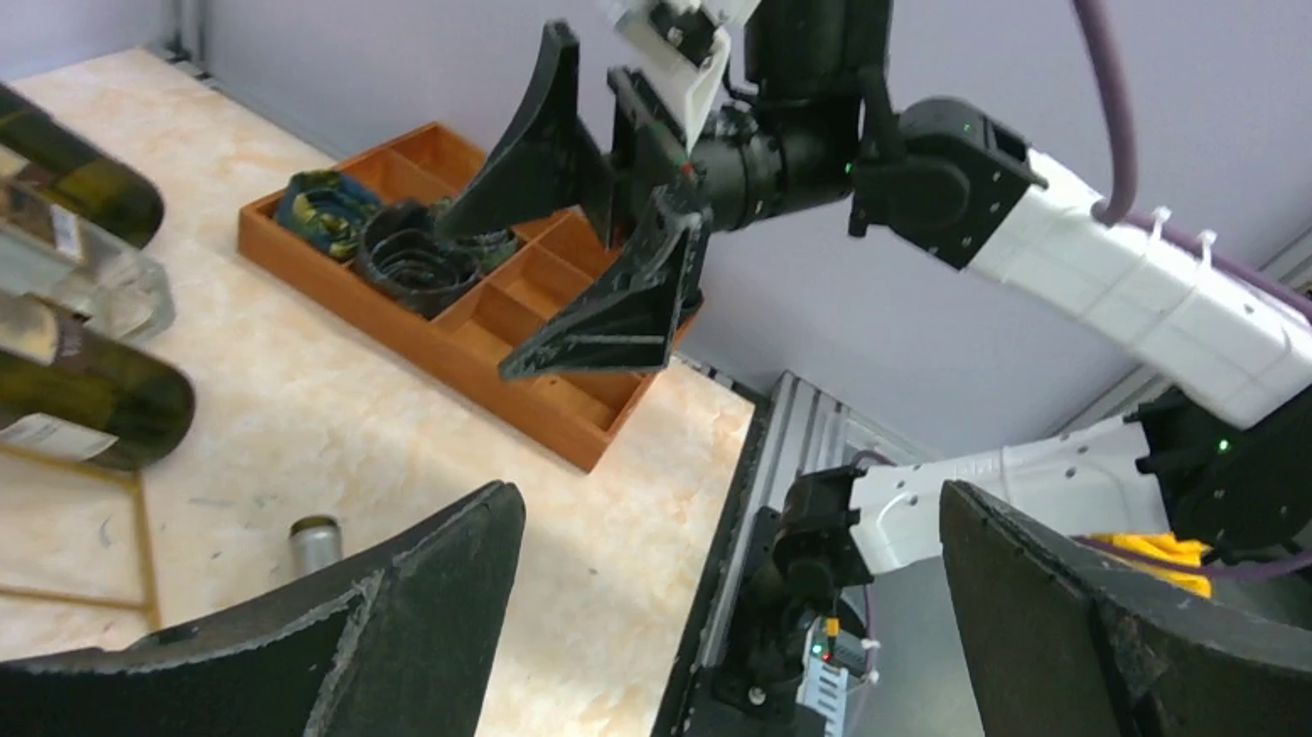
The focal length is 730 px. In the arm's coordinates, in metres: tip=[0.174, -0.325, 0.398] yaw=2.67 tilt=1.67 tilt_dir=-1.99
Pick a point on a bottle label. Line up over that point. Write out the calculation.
Bottle label: at (43, 434)
Going straight down, the gripper lands: below the image
Gap right in the image ≈ -0.264 m
Gap up in the image ≈ 0.174 m
Image right, in the arm's axes = (cos(yaw), sin(yaw)) = (cos(2.67), sin(2.67)) = (-0.891, 0.454)
Image up, in the arm's axes = (-sin(yaw), cos(yaw)) = (-0.454, -0.891)
Move = gap right × image right + gap up × image up = -0.264 × (-0.891, 0.454) + 0.174 × (-0.454, -0.891) = (0.156, -0.275) m
Target = tip + move = (0.174, -0.325) + (0.156, -0.275) = (0.330, -0.600) m
Length of the move = √(0.156² + (-0.275)²) = 0.316 m
Lined up to begin with (within 0.02 m)? 0.316 ≥ 0.02, so no
